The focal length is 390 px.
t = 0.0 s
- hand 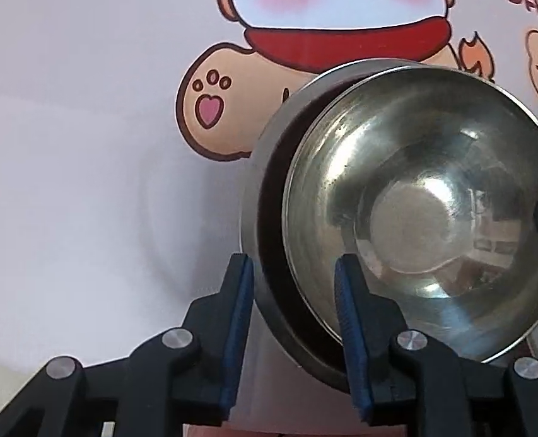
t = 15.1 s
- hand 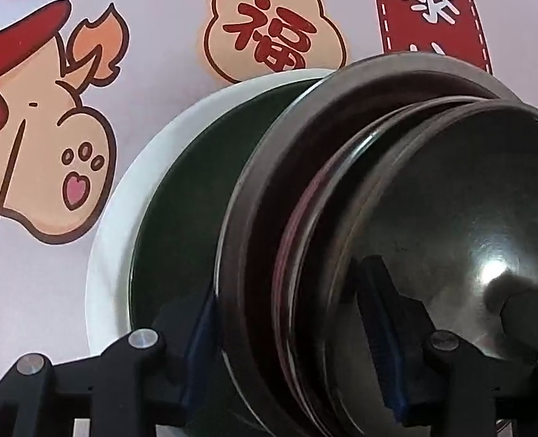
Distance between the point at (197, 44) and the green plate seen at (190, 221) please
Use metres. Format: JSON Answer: {"value_m": 0.104}
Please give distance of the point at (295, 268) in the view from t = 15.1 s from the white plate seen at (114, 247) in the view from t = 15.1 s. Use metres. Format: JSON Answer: {"value_m": 0.086}
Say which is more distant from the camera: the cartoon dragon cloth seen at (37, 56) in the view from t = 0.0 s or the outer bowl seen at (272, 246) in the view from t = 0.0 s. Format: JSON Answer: {"value": "cartoon dragon cloth"}
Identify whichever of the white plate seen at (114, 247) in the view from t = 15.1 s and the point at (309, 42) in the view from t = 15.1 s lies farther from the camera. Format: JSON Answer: {"value": "point at (309, 42) in the view from t = 15.1 s"}
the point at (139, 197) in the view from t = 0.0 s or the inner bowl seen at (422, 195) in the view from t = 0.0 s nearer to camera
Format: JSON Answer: {"value": "inner bowl seen at (422, 195) in the view from t = 0.0 s"}
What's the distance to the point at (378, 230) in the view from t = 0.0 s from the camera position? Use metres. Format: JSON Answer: {"value_m": 0.152}
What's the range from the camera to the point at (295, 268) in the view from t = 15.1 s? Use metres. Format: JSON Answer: {"value_m": 0.098}
